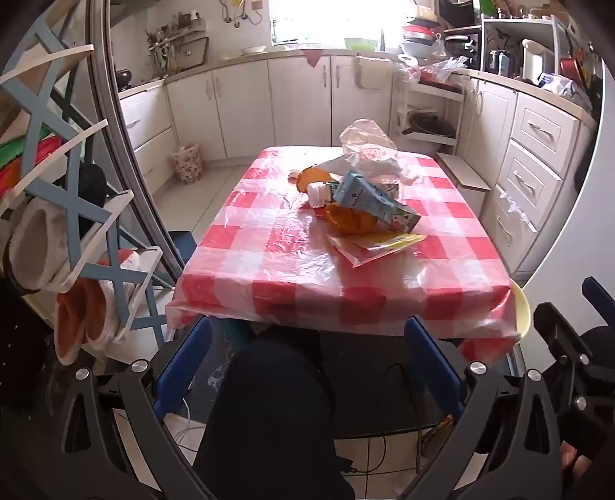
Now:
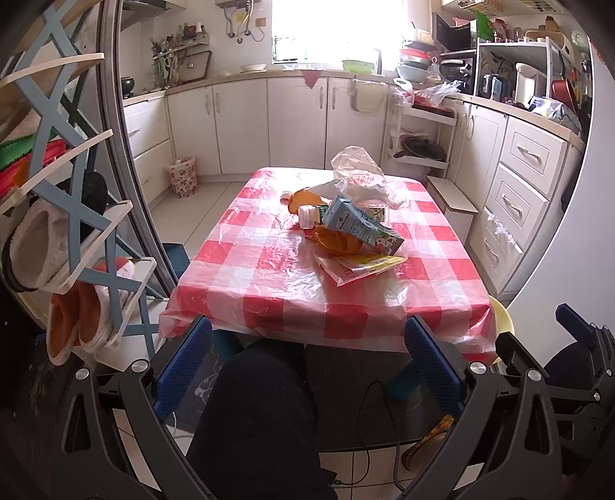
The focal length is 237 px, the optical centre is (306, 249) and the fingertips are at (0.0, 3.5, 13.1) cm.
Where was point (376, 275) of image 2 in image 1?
[394, 255]
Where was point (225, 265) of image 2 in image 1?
[232, 250]
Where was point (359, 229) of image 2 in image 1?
[374, 205]
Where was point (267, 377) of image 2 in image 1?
[280, 370]
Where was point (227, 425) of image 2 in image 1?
[237, 426]
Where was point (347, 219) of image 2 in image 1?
[361, 195]
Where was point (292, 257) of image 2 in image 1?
[303, 237]
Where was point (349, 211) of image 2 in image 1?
[363, 186]
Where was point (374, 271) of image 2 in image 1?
[391, 250]
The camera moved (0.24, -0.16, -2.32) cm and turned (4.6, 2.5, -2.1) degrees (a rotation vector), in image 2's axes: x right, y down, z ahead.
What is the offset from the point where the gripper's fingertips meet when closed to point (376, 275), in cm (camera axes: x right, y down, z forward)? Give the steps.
In image 1: (394, 255)
Lens distortion: small
Without the rotation = (394, 255) rotated by (-4.6, -2.5, 2.1) degrees = (382, 277)
Disparity in x = 382 − 376 = 6 px, too small to triangulate
Depth by eye ≈ 34.8 cm
Right of the camera ≈ 10.7 cm
Down from the camera ≈ 3.9 cm
From the fingertips = (right, down, depth) − fingertips = (10.7, 3.9, 34.8) − (0.0, 3.5, 13.1) = (10.7, 0.4, 21.7) cm
Is that point where the fingertips would close? no
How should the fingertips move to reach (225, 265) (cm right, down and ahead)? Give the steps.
In image 1: (232, 250)
Lens distortion: small
Without the rotation = (232, 250) rotated by (-4.6, -2.5, 2.1) degrees = (220, 266)
Disparity in x = 220 − 225 = -5 px, too small to triangulate
Depth by eye ≈ 35.7 cm
Right of the camera ≈ -12.7 cm
Down from the camera ≈ 2.5 cm
From the fingertips = (right, down, depth) − fingertips = (-12.7, 2.5, 35.7) − (0.0, 3.5, 13.1) = (-12.7, -1.0, 22.6) cm
Is that point where the fingertips would close? no
